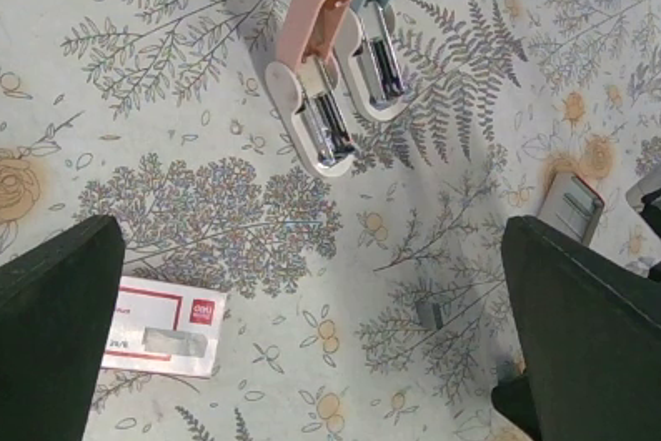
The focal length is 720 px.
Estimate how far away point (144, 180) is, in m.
0.317
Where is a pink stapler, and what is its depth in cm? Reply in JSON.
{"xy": [300, 75], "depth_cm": 34.1}
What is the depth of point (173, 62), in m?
0.332
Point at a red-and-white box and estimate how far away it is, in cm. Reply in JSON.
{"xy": [164, 336], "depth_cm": 29.6}
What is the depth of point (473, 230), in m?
0.415
